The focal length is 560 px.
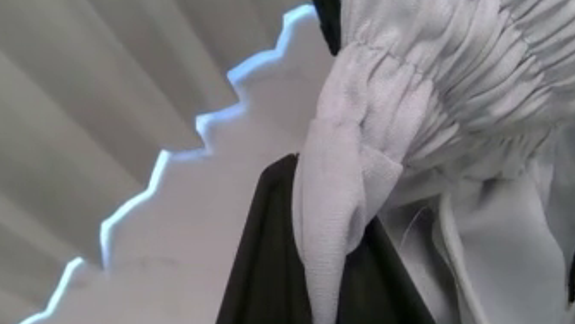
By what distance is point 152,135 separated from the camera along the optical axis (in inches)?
58.71

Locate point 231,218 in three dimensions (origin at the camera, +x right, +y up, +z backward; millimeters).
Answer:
(-141, -142, -1403)

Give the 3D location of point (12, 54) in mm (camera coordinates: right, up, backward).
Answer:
(-568, 222, -1138)

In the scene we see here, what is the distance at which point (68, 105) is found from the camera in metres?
1.28

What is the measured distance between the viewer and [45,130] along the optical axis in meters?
1.26

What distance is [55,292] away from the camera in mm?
1438

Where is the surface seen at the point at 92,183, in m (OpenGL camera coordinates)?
(-0.502, -0.056, -1.414)

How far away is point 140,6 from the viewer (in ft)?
4.30

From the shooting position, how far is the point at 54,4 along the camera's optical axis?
1.16 m

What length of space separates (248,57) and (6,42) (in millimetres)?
703

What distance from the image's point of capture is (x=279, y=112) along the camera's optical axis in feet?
5.11

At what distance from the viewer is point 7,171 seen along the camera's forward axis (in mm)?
1225

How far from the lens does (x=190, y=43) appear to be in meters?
1.44
